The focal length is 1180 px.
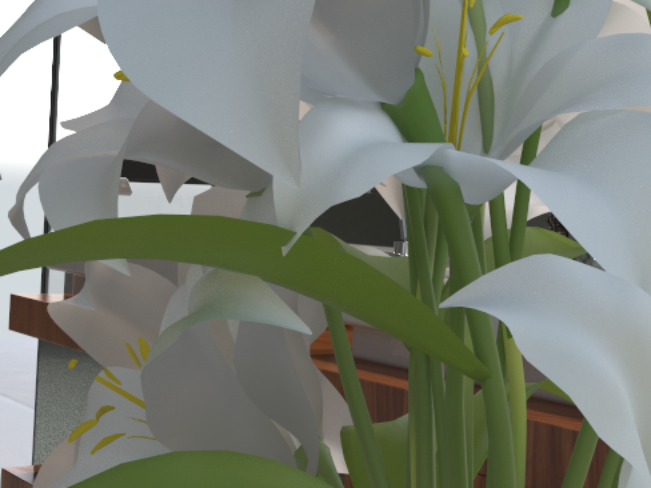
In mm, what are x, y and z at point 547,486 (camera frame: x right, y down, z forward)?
(258, 283, 1359)

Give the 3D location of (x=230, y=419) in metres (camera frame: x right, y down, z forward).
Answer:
(-0.03, 0.06, 0.42)

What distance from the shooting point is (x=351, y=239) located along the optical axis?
2.50 metres

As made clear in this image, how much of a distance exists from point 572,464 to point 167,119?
0.61ft

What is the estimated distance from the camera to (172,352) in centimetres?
39

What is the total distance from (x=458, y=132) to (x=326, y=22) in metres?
0.12

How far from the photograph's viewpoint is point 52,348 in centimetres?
272

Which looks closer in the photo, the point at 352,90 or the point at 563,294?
the point at 563,294

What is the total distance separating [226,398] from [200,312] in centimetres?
6

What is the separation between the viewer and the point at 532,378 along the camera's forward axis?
1.54 m

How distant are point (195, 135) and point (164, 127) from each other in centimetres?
2

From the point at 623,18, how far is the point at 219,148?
206 millimetres

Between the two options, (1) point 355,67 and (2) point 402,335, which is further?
(2) point 402,335

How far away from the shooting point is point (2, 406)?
5.38 m

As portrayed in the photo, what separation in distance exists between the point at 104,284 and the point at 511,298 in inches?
10.3

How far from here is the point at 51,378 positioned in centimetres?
272

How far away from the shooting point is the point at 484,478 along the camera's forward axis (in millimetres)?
1449

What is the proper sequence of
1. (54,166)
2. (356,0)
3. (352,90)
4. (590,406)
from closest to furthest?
(590,406), (356,0), (352,90), (54,166)

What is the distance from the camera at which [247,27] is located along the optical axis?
9.9 inches

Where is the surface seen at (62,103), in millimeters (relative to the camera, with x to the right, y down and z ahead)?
(-1367, -737, 6400)

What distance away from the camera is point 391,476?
1.81 ft

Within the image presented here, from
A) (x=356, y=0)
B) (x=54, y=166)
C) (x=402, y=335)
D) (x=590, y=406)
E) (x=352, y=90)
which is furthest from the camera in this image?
(x=54, y=166)
